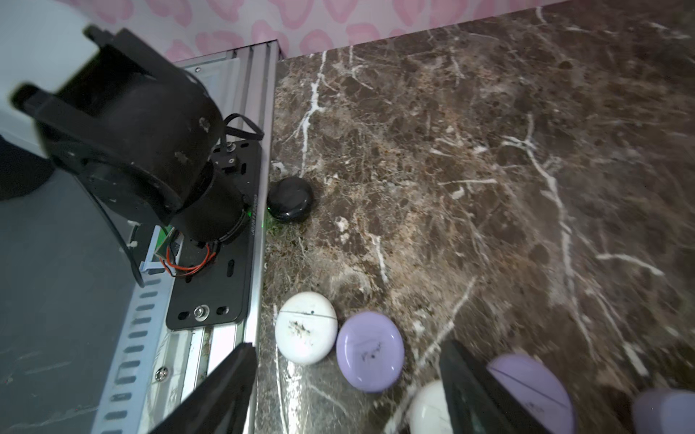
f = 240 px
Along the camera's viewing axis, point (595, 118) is 25.9 cm out.
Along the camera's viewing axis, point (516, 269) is 20.3 cm out.
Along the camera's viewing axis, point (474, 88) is 30.3 cm out.
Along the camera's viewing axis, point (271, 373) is 19.3 cm out.
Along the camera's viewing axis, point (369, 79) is 33.7 cm out.
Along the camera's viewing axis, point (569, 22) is 33.5 cm out.
